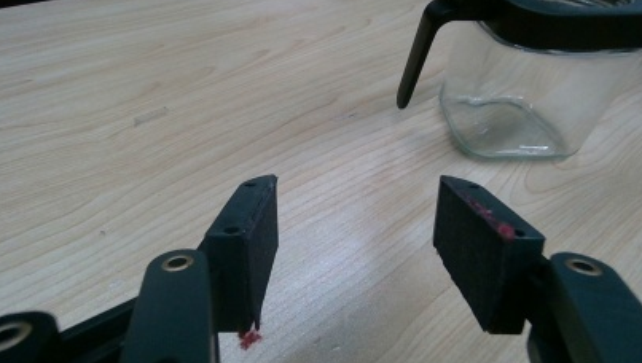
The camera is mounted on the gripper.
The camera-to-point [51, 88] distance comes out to 24.8 cm.
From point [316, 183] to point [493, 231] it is 11.8 cm.
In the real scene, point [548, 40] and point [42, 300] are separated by 23.4 cm, point to point.
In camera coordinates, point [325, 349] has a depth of 12.5 cm.
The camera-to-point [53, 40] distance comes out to 30.4 cm.
